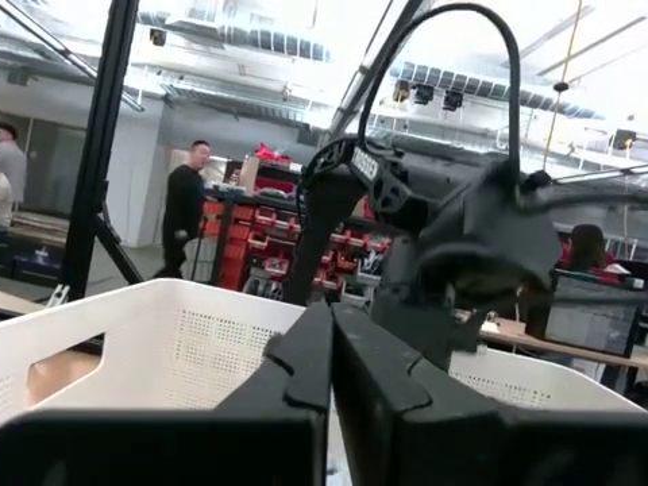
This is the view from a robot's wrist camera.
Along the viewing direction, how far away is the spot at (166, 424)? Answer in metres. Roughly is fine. roughly 0.03 m
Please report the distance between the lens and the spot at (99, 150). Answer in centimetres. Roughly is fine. roughly 68 cm
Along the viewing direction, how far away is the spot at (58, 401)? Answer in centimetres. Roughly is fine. roughly 24 cm
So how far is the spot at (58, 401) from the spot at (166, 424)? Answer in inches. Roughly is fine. roughly 10 in
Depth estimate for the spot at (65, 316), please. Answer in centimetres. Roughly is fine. roughly 24 cm
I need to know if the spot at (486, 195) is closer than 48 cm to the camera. yes
